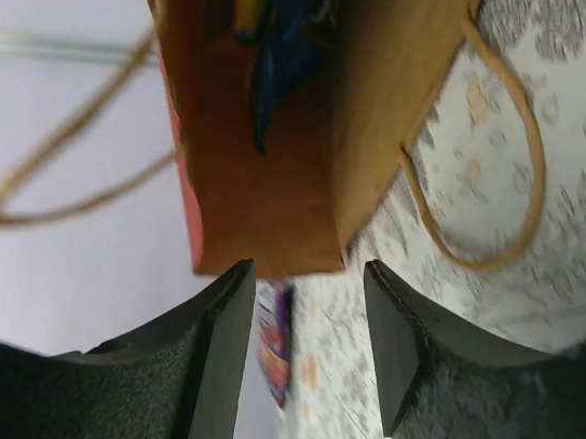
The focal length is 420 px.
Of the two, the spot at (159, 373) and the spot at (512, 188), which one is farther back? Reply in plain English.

When the spot at (159, 373) and the spot at (512, 188) are compared by camera distance, the farther is the spot at (512, 188).

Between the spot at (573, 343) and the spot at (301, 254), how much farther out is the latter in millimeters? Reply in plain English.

The spot at (301, 254) sits deeper in the scene than the spot at (573, 343), by 203 millimeters.

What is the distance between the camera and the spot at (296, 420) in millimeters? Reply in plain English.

The spot at (296, 420) appears at a camera distance of 497 millimeters.

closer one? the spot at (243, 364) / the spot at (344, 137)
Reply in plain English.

From the camera's viewpoint, the closer of the spot at (243, 364) and the spot at (344, 137) is the spot at (243, 364).

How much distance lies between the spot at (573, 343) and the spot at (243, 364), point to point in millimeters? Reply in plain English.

Straight-line distance, the spot at (573, 343) to the spot at (243, 364): 93 millimeters.

